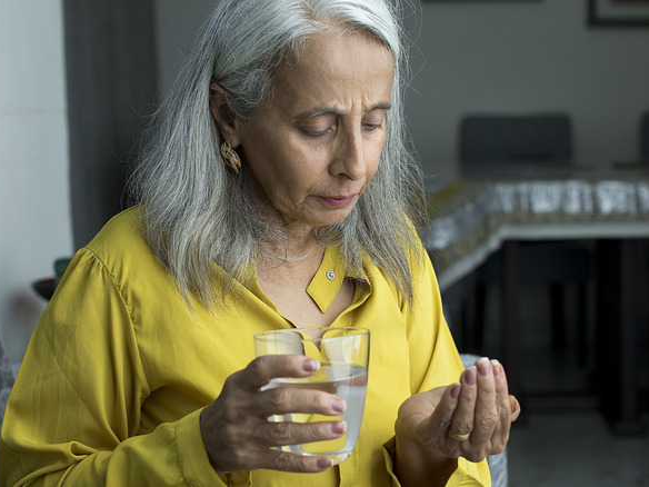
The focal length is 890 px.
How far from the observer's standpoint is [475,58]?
5058mm

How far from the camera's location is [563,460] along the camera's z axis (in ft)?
10.3

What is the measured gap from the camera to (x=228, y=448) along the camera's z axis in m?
0.87

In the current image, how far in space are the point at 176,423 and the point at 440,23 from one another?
4.40 metres

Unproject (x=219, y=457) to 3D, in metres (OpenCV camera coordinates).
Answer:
(-0.11, 0.22, 0.89)

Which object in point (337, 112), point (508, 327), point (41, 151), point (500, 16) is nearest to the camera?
point (337, 112)

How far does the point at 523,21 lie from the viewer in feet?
16.5

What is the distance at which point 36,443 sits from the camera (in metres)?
1.05

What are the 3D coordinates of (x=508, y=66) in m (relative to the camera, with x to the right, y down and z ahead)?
(1.03, -1.00, 5.06)

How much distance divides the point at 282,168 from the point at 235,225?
129 millimetres

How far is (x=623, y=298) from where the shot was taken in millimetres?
3346

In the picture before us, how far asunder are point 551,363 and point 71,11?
284 centimetres

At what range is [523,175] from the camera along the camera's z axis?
139 inches

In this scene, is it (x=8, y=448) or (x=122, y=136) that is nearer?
(x=8, y=448)

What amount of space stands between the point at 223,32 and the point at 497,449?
23.5 inches

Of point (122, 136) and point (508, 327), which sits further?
point (122, 136)

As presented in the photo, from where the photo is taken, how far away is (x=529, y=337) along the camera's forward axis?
505 centimetres

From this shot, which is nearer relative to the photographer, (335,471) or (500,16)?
(335,471)

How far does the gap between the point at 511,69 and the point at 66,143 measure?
296cm

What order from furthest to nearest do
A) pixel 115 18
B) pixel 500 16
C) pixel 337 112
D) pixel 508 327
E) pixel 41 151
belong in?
pixel 500 16, pixel 115 18, pixel 508 327, pixel 41 151, pixel 337 112

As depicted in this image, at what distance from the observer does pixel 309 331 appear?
0.85 meters

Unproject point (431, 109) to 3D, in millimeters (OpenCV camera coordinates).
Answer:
(612, -765, 5116)

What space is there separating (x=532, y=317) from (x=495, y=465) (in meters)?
3.71
